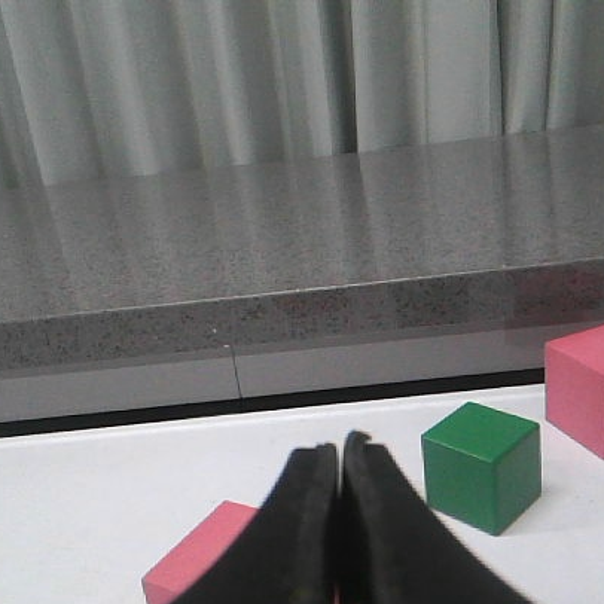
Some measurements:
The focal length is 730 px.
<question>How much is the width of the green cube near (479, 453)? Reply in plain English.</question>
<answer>The real-world width of the green cube near (479, 453) is close to 73 millimeters.</answer>
